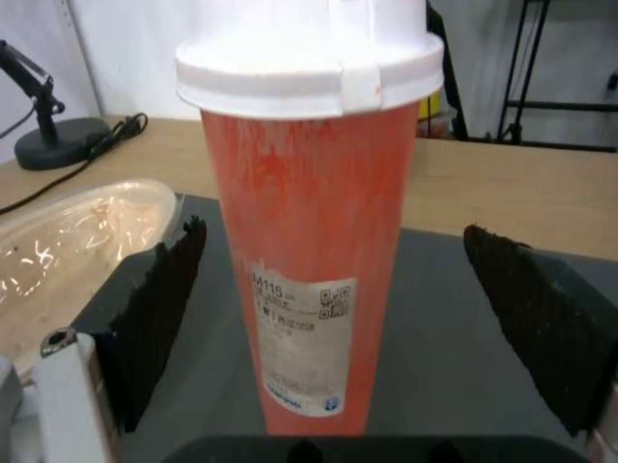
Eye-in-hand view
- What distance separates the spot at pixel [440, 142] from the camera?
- 53 centimeters.
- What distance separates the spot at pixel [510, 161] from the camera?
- 46 centimeters.
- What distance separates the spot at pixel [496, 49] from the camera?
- 238 centimeters.
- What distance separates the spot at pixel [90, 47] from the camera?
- 68 centimeters.
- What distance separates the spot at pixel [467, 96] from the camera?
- 257 centimeters.
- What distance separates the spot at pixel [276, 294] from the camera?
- 10 centimeters.
